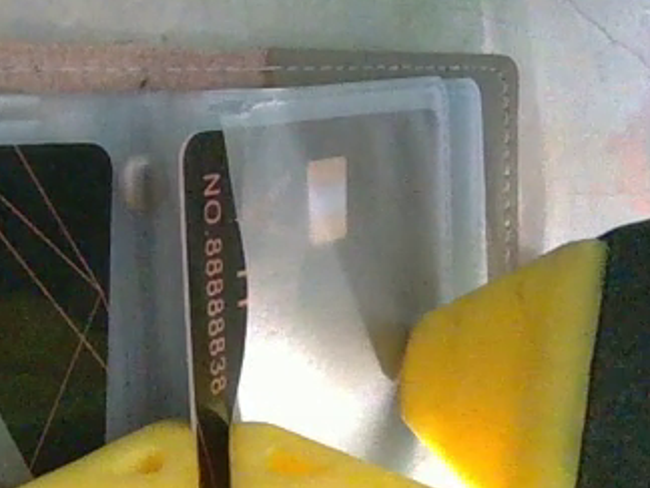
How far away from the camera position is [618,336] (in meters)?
0.088

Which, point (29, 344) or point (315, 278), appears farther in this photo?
point (315, 278)

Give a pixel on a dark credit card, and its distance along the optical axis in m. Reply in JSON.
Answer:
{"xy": [205, 258], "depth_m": 0.087}

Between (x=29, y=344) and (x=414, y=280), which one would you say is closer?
(x=29, y=344)

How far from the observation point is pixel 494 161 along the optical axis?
5.84 inches

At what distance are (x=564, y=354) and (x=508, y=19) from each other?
7.8 cm

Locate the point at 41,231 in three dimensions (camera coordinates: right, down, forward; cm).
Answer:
(-2.8, -0.1, 7.5)

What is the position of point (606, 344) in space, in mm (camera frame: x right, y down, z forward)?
(29, 10, 88)

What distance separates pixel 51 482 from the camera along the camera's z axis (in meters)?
0.074

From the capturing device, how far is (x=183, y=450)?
0.270ft

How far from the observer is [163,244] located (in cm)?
8.6

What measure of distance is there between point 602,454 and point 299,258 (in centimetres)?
4.4

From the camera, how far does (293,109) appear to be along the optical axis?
109 mm

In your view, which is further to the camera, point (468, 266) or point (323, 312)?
point (468, 266)

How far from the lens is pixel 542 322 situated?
93mm

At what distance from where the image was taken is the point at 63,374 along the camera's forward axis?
0.078 meters

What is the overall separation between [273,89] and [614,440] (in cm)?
5.8
